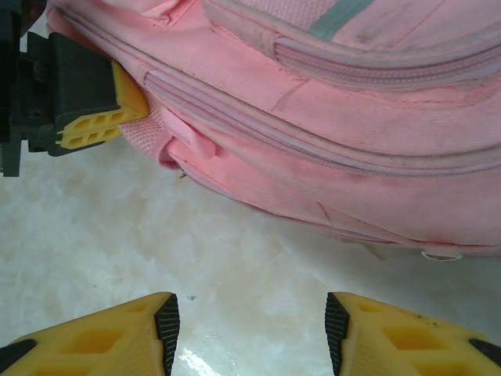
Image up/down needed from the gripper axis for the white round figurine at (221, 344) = no white round figurine visible
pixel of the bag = (352, 117)
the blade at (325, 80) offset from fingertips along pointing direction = not in this picture
